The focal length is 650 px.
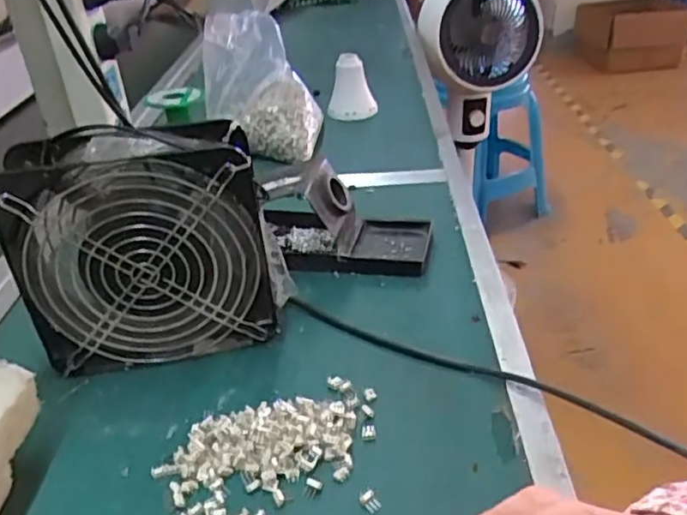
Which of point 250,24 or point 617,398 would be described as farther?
point 617,398

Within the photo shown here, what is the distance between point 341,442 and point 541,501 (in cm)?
15.2

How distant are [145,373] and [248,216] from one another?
13.1 cm

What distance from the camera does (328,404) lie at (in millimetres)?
397

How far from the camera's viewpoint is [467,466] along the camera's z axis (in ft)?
1.188

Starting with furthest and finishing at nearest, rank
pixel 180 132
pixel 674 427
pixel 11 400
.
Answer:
1. pixel 674 427
2. pixel 180 132
3. pixel 11 400

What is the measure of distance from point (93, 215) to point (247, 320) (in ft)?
0.389

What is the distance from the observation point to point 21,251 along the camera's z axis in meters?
0.397

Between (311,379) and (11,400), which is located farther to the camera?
(311,379)

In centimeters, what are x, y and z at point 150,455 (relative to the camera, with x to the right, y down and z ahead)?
(-11.0, 11.4, 38.5)

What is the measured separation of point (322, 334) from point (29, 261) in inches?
7.46

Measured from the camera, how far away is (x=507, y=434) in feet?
1.223

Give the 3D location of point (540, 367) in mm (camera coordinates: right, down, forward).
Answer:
(463, 257, 1485)

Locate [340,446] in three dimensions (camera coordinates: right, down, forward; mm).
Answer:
(-1, 108, 371)

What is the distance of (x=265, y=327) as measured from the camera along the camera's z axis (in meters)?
0.453

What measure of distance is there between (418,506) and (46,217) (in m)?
0.264

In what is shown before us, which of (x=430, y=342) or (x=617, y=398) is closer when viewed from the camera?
(x=430, y=342)

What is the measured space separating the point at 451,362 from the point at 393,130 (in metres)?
0.677

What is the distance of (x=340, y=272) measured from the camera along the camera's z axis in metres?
0.526

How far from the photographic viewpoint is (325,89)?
1.175 metres

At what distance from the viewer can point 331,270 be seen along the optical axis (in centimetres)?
52.8

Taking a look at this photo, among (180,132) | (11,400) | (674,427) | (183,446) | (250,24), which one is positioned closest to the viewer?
(11,400)

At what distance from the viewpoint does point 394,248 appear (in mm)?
547
